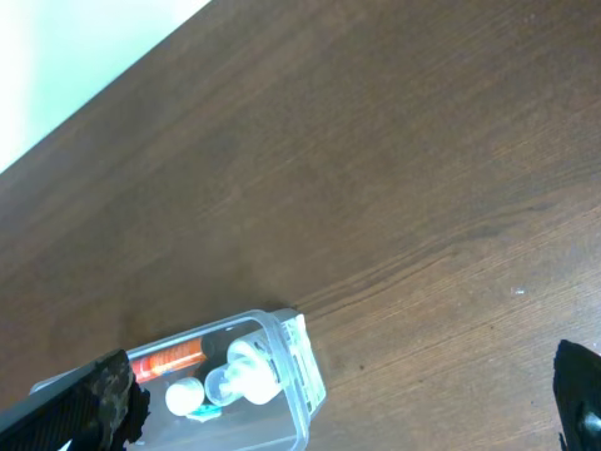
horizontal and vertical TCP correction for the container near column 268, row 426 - 6.9 centimeters left; 33.6 centimeters down
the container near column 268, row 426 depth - 46.7 centimeters
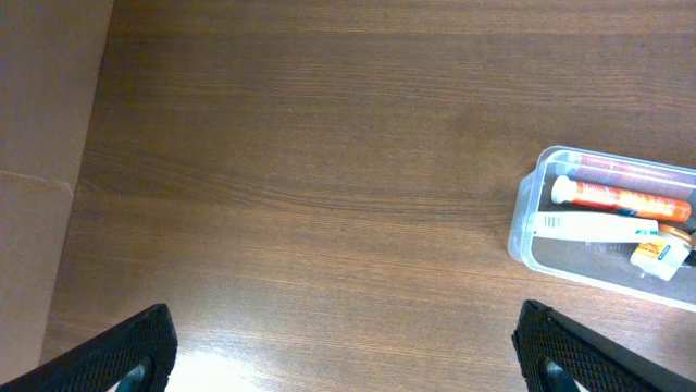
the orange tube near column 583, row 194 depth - 41.6 centimeters
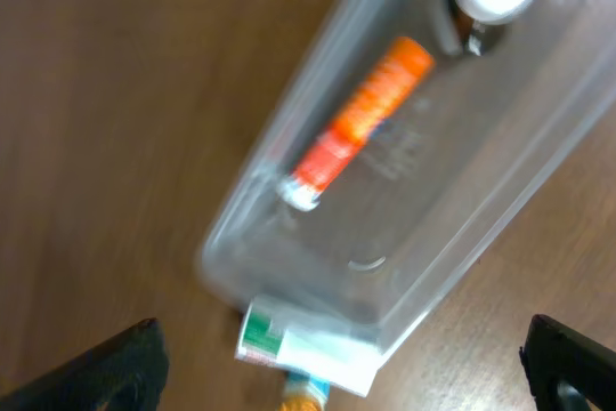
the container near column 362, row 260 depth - 32.3 centimeters
